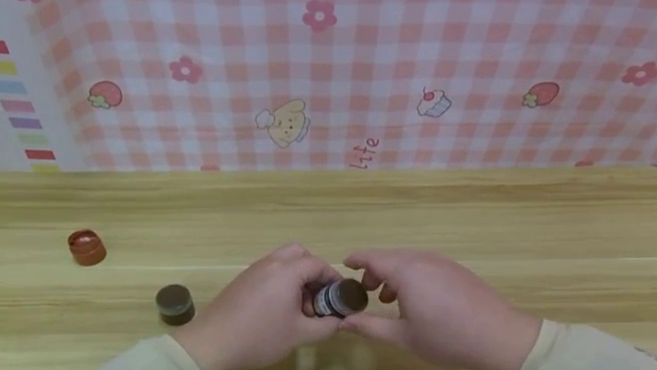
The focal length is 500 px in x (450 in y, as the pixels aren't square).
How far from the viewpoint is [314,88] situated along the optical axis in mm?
591

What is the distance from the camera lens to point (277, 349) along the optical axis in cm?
35.6

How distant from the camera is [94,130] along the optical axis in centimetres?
62.4

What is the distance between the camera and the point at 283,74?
577mm

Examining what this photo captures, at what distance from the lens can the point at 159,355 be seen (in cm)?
32.7

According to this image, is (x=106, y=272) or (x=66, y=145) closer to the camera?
(x=106, y=272)

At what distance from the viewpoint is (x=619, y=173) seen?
69.2cm

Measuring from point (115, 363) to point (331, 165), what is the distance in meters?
0.415

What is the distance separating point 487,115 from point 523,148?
0.084 metres

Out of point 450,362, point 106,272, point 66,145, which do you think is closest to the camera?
point 450,362

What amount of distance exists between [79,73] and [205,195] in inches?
8.15

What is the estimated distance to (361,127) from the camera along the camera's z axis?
0.636 metres

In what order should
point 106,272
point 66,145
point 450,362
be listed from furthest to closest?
point 66,145 > point 106,272 > point 450,362

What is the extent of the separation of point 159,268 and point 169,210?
4.02 inches

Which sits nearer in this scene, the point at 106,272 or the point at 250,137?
the point at 106,272

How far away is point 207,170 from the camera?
674mm

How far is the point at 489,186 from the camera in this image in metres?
0.675

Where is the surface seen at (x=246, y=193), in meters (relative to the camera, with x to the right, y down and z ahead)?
(-0.107, 0.012, 0.646)

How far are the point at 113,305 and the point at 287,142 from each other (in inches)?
11.74

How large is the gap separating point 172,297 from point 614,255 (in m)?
0.492

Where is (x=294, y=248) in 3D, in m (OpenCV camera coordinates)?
(-0.029, 0.061, 0.430)

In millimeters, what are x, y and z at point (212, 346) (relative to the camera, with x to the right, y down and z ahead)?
(-82, 127, 343)
